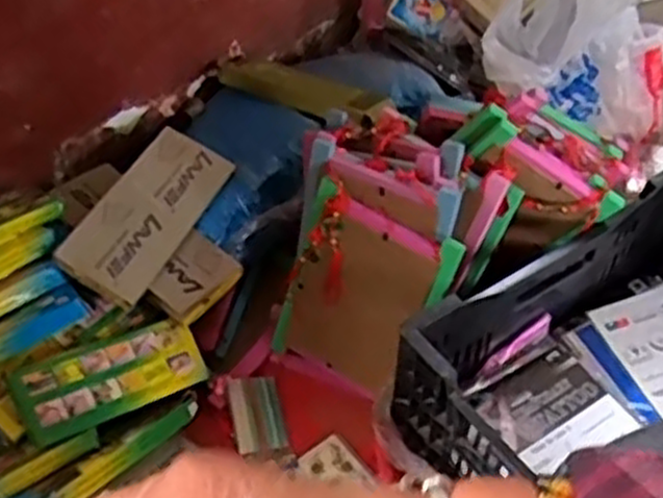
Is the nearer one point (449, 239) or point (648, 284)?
point (449, 239)

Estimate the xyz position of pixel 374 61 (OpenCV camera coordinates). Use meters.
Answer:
(0.058, -0.255, 1.125)

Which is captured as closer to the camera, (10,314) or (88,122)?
(10,314)

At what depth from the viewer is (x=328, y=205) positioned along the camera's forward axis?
816 mm

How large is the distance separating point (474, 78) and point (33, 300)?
0.659 m

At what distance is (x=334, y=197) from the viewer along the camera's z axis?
2.663 feet

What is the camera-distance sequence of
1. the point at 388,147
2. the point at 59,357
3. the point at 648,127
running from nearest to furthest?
the point at 59,357, the point at 388,147, the point at 648,127

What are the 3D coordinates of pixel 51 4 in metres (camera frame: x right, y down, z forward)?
(-0.266, -0.232, 0.795)

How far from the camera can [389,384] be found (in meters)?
0.834

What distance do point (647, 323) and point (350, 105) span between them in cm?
42.9

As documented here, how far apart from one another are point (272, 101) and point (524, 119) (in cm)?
33.0

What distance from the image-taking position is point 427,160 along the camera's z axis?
2.665 ft

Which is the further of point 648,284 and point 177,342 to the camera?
point 648,284

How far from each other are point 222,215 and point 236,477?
0.686m

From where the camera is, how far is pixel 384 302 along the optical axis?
2.720 feet

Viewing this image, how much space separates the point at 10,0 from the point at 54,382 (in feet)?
1.131

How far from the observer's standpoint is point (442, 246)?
0.779 metres

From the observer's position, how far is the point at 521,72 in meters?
1.100

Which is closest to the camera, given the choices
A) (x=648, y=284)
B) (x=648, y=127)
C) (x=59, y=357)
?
(x=59, y=357)

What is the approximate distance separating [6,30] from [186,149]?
0.224 m

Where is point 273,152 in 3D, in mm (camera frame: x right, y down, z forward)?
(-66, -108, 933)

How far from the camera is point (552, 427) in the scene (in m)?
0.825

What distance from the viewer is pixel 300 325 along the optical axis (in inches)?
35.22
